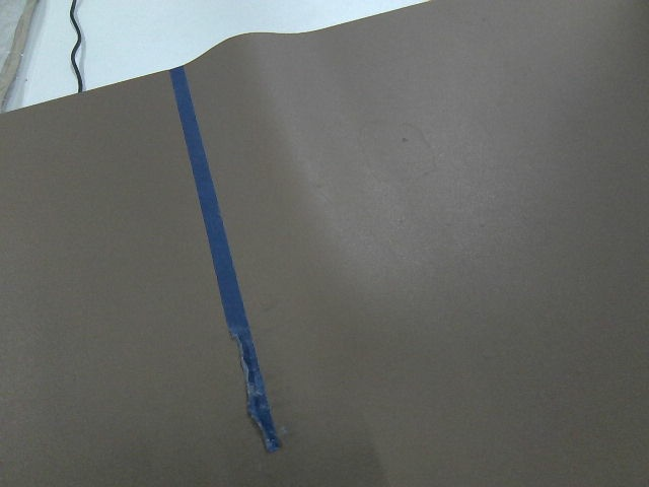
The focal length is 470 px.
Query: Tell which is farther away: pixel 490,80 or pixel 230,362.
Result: Pixel 490,80.
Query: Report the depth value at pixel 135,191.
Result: ~27.8 centimeters.
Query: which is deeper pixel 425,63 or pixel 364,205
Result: Pixel 425,63.
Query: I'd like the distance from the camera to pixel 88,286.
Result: ~24.9 centimeters.
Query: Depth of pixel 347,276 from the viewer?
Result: ~24.2 centimeters.
